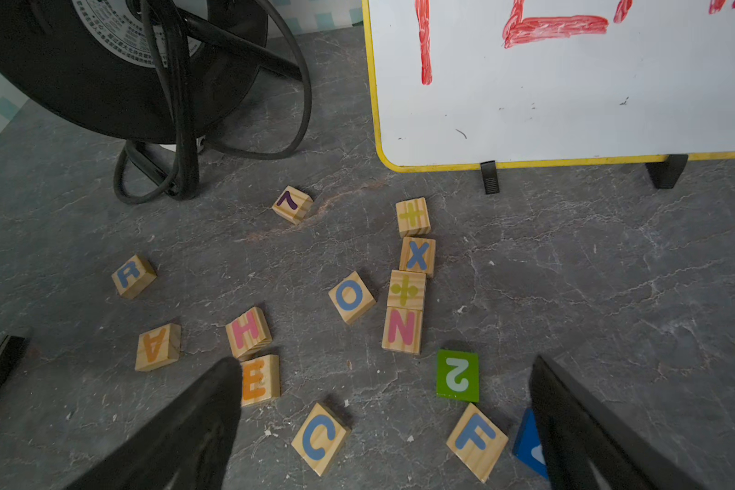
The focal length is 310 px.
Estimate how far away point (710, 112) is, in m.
0.26
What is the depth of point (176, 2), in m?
0.30
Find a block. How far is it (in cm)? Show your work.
Position in the image: (321, 435)
Opposite edges: (300, 428), (338, 451)
Size in pixels = √((338 - 300)² + (451 - 428)²) = 44 px
Physical size ≈ 3.2 cm
Depth = focal length × physical size / size in pixels = 310 × 3.2 / 44 = 22.5 cm
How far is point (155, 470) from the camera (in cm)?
5.7
